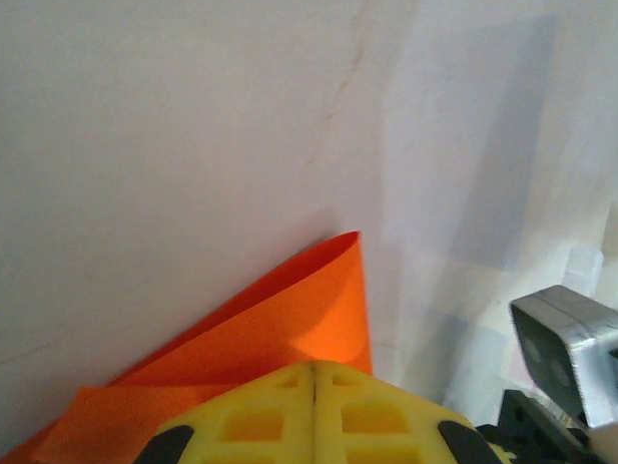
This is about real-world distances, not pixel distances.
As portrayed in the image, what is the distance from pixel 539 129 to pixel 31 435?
0.854 feet

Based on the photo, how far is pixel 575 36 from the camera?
9.56 inches

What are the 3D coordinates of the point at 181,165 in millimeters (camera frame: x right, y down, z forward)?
(-24, -12, 73)

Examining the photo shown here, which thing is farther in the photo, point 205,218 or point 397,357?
point 397,357

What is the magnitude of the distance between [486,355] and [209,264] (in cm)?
22.0

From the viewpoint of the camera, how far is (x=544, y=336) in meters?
0.15

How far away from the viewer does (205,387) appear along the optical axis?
0.274ft

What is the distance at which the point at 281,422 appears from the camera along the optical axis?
0.07 meters

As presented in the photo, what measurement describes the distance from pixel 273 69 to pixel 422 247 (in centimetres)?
9.2

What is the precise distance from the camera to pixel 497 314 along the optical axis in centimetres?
24.2

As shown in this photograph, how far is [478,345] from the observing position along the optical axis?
227 mm

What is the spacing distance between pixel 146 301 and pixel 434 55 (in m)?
0.12

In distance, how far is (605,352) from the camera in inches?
5.15

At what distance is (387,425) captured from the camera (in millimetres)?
72

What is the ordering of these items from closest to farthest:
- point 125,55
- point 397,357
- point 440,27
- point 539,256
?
point 125,55, point 440,27, point 397,357, point 539,256

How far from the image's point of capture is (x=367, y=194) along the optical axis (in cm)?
11.8

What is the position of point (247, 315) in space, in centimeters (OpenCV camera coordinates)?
(-1.4, 1.9, 8.8)

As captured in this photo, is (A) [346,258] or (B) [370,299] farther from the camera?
(B) [370,299]

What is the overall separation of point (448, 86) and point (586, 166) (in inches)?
11.69

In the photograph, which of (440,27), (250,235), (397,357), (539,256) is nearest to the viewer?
(250,235)

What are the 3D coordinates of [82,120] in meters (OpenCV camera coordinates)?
(-0.035, -0.017, 0.060)

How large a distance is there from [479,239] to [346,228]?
107 millimetres
